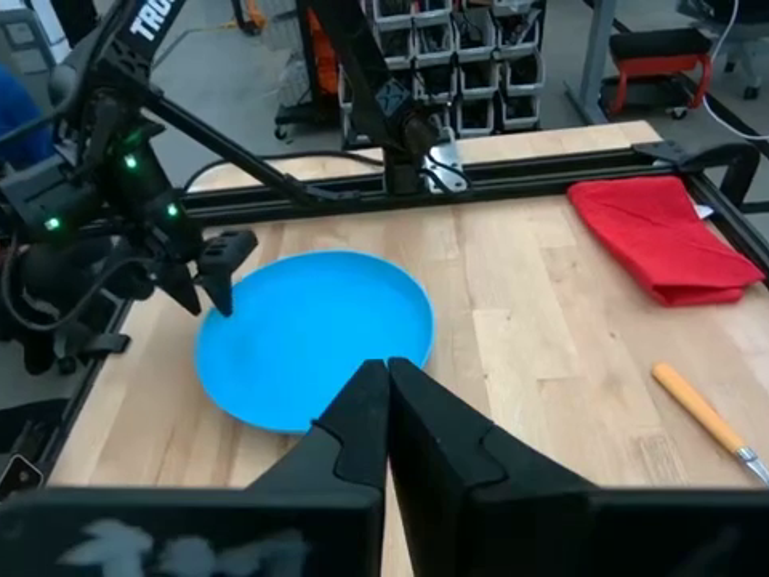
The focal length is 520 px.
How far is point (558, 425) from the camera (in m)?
0.45
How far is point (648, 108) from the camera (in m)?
2.37
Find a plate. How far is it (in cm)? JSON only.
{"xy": [334, 311], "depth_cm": 58.4}
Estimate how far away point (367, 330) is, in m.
0.56
